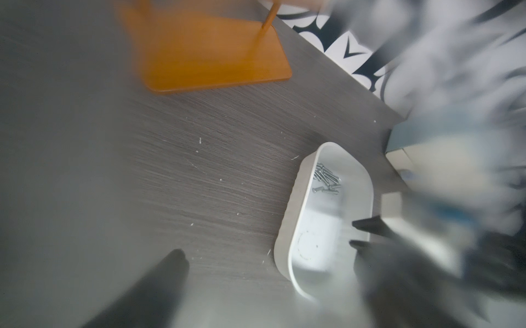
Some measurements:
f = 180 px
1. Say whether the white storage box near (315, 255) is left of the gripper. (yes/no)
No
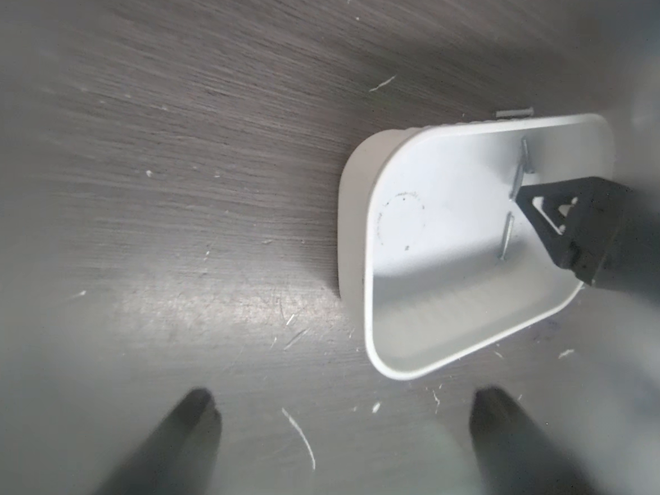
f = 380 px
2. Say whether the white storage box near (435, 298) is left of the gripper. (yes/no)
No
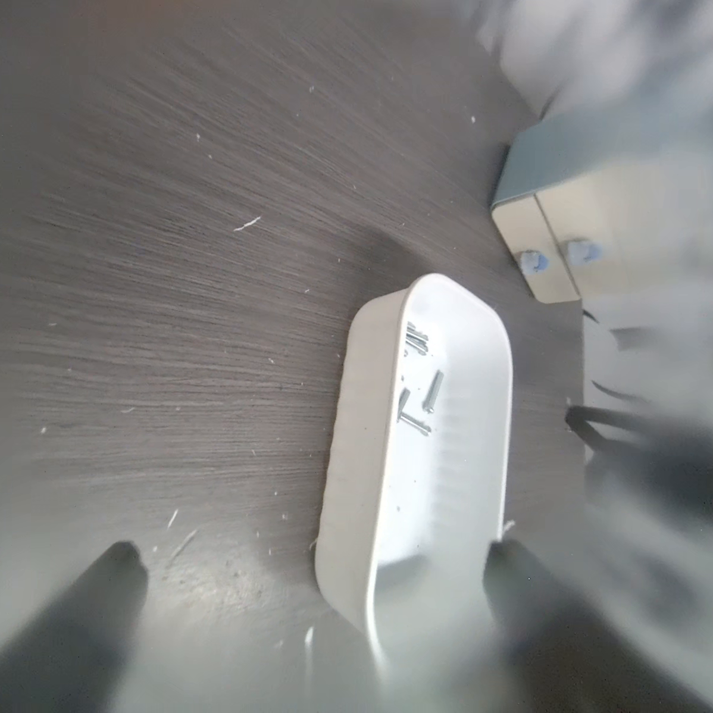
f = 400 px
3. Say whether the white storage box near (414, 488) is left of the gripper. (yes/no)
No
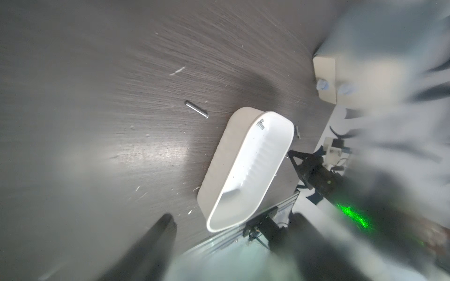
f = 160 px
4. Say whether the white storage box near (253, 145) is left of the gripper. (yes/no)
No
